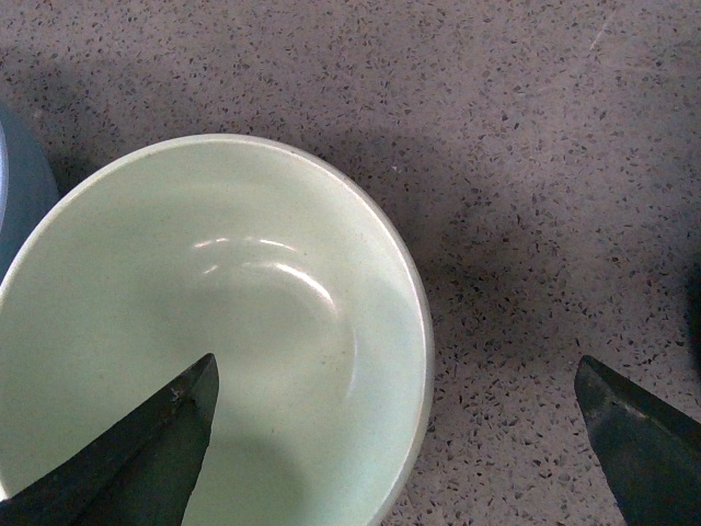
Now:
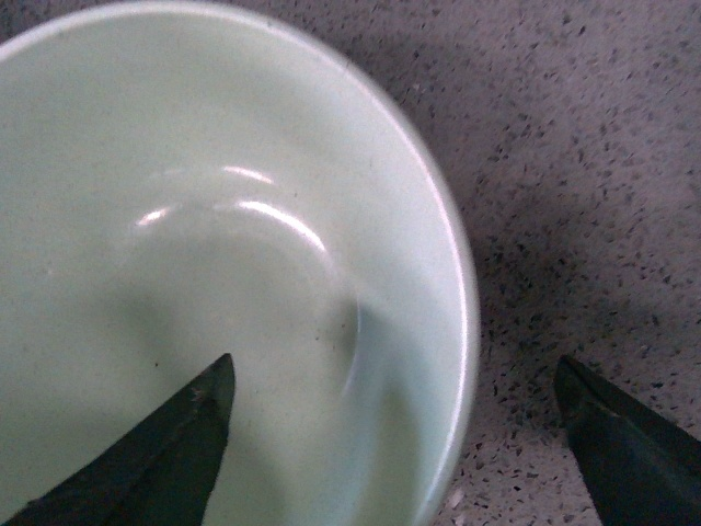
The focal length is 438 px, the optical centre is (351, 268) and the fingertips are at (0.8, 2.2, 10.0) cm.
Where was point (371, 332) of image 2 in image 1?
[364, 357]
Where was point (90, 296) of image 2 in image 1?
[148, 334]
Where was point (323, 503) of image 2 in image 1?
[331, 487]
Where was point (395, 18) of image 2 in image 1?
[377, 115]
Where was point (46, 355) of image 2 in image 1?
[115, 381]
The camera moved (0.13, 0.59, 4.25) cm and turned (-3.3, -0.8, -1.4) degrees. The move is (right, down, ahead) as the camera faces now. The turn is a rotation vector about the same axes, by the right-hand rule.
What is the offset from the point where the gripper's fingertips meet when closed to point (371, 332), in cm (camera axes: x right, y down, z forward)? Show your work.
In image 1: (364, 357)
Lens distortion: small
Corrected for the turn = (364, 357) rotated by (3.3, 0.8, 1.4) degrees = (368, 331)
Parallax in x = 368 - 371 = -3 px, too small to triangulate
Estimated depth ~ 12.4 cm
Right of the camera = (x - centre x) * depth / focal length = (371 - 351) * 12.4 / 438 = 0.6 cm
Down from the camera = (y - centre y) * depth / focal length = (332 - 268) * 12.4 / 438 = 1.8 cm
From the fingertips = (right, down, depth) - fingertips = (0.6, 1.8, 12.4) - (0.8, 2.2, 10.0) = (-0.2, -0.4, 2.4) cm
Would the fingertips close on that exact spot? no
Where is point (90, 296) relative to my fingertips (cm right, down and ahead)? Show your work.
In image 1: (148, 334)
Lens distortion: small
Corrected for the turn = (148, 334) rotated by (3.3, 0.8, 1.4) degrees = (155, 303)
Parallax in x = 155 - 90 = 65 px
Pixels from centre = 155 - 351 = -196 px
Depth = (focal length * move right - pixels from centre * move ahead) / parallax = (438 * 0.13 - (-196) * 4.25) / 65 = (56.94 - (-833)) / 65 = 889.94 / 65 = 13.7 cm
Right of the camera = (x - centre x) * depth / focal length = (90 - 351) * 13.7 / 438 = -8.2 cm
Down from the camera = (y - centre y) * depth / focal length = (296 - 268) * 13.7 / 438 = 0.9 cm
From the fingertips = (right, down, depth) - fingertips = (-8.2, 0.9, 13.7) - (0.8, 2.2, 10.0) = (-9.0, -1.3, 3.7) cm
Would the fingertips close on that exact spot? no
